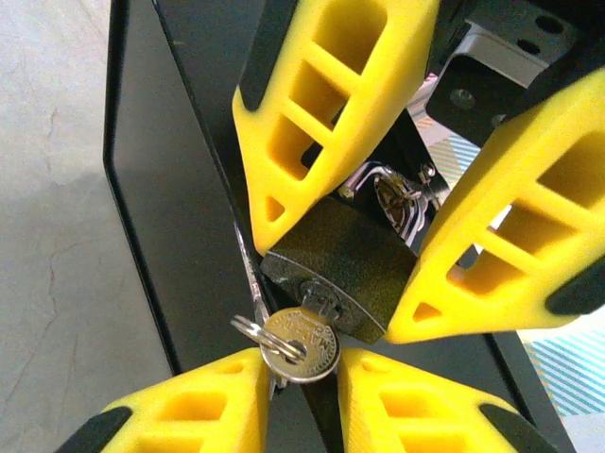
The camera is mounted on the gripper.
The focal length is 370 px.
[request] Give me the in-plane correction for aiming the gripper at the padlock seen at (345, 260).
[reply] Right 9mm; up 29mm
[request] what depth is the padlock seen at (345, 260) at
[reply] 83mm
